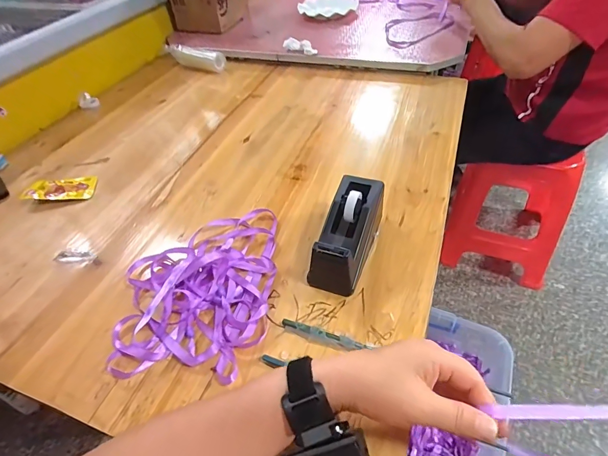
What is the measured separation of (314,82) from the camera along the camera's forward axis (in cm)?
86.6

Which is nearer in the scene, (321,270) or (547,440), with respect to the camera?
(321,270)

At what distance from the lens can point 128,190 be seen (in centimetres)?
63.8

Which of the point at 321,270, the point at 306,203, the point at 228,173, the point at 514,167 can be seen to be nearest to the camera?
the point at 321,270

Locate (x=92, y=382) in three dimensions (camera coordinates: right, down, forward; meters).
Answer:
(-0.229, 0.167, 0.397)

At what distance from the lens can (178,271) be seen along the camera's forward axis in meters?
0.47

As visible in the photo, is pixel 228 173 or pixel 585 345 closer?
pixel 228 173

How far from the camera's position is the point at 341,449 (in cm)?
29.3

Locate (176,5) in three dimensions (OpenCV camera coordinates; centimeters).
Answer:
(-36.7, -63.6, 105.2)

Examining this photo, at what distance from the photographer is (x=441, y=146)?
65.5cm

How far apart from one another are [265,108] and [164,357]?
563 mm

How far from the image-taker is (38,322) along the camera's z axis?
46.1cm

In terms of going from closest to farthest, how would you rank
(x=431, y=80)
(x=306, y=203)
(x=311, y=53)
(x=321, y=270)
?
(x=321, y=270) < (x=306, y=203) < (x=431, y=80) < (x=311, y=53)

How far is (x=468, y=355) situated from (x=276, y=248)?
2.333 feet

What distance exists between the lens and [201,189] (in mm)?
610

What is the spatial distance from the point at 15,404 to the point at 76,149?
0.93m

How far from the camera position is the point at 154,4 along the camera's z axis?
100.4cm

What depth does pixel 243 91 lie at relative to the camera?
0.86 m

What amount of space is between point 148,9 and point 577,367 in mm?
1583

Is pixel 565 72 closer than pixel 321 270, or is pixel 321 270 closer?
pixel 321 270

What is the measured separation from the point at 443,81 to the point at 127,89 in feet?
2.61

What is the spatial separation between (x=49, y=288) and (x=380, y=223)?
18.28 inches

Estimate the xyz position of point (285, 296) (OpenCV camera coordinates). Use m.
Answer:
(-0.023, 0.085, 0.454)
